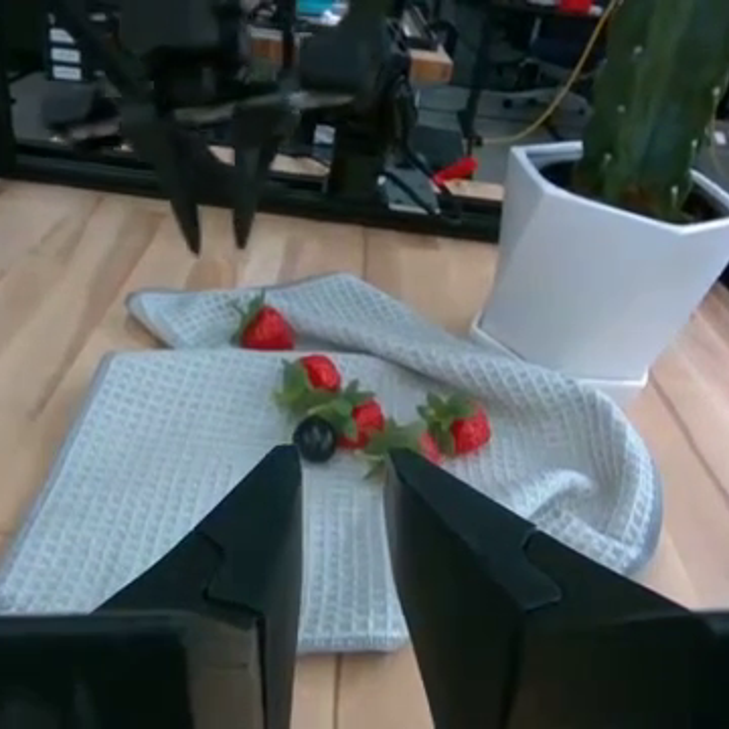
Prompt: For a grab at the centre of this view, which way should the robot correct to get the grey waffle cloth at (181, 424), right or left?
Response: left

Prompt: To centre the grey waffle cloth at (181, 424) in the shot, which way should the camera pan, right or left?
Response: left

